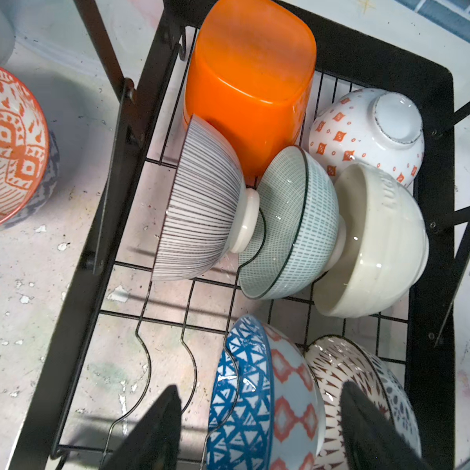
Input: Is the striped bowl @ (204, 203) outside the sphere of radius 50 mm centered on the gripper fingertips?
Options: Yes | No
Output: Yes
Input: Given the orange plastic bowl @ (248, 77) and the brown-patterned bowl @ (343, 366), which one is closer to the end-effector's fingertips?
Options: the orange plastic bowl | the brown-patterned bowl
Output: the brown-patterned bowl
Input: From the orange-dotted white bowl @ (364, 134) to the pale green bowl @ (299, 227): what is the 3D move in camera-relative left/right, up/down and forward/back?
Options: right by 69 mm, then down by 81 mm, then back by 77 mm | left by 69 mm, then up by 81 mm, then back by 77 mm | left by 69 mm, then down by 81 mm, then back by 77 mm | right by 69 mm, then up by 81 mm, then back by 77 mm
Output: left by 69 mm, then down by 81 mm, then back by 77 mm
